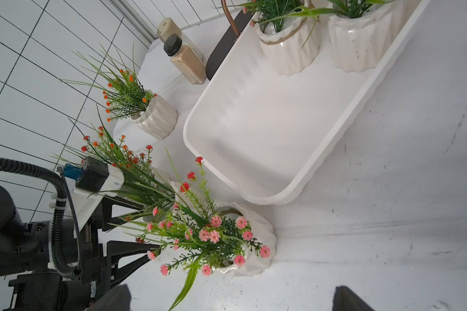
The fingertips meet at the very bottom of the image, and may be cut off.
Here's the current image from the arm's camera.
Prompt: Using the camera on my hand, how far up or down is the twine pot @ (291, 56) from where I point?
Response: A correction of 10 cm up.

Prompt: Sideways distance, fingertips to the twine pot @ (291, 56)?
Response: Best guess: 10 cm to the right.

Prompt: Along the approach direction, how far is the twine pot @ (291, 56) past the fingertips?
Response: It's 33 cm.

